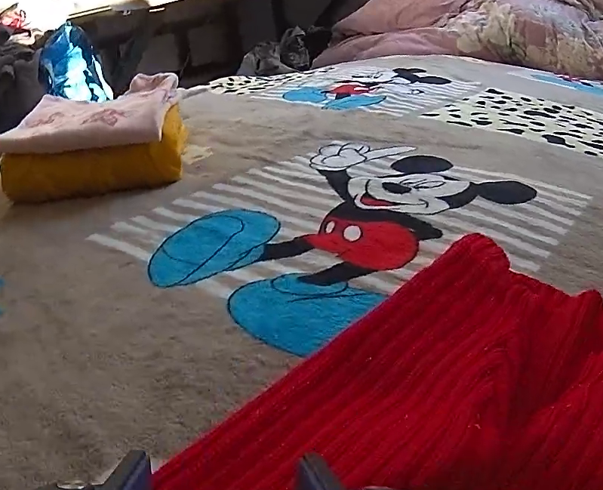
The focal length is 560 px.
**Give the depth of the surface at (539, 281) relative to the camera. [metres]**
0.342 m

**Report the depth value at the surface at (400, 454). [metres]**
0.176 m

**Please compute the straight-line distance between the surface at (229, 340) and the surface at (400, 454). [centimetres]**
14.8 cm

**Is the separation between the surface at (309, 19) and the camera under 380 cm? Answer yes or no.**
yes

